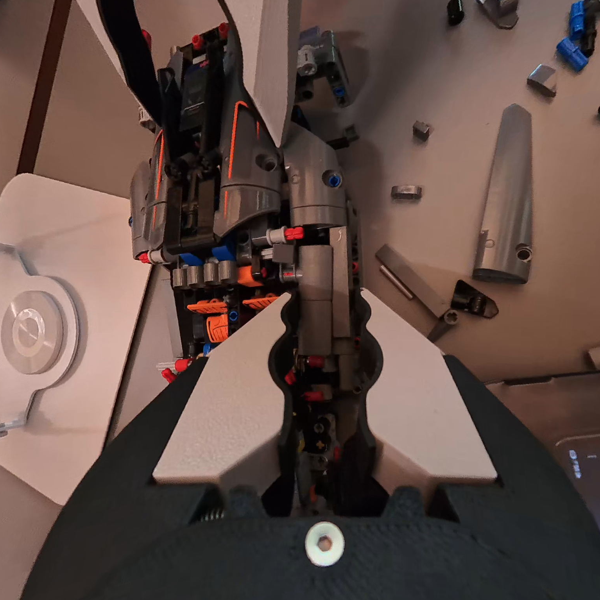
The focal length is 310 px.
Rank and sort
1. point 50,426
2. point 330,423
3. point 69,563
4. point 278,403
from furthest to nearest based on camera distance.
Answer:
point 50,426 > point 330,423 > point 278,403 > point 69,563

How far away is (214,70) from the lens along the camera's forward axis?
0.154 meters

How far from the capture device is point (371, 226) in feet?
0.574

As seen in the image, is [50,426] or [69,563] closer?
[69,563]

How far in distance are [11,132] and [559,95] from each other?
392mm

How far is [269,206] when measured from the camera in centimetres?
13.5

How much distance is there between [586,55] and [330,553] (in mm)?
220

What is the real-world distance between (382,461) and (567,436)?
11.0cm

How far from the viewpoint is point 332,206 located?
0.457 feet

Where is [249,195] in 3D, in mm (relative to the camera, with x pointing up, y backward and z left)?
(41, -135, 19)

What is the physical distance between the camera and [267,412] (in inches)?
2.94

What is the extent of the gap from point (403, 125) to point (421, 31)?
0.050m

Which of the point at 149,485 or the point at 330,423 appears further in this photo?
the point at 330,423

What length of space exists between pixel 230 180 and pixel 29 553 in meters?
0.324

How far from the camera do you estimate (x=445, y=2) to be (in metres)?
0.173

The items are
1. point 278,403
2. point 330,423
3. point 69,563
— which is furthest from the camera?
point 330,423

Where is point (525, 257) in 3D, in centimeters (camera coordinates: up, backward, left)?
(2.0, -14.2, -10.7)

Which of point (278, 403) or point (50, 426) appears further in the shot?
point (50, 426)

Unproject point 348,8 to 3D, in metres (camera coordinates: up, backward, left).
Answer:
(0.165, -0.194, -0.030)

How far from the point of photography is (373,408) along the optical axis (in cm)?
7.4

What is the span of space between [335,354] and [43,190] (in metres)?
0.273

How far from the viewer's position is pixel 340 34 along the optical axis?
194 mm

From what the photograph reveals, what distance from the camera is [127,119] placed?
0.250 m
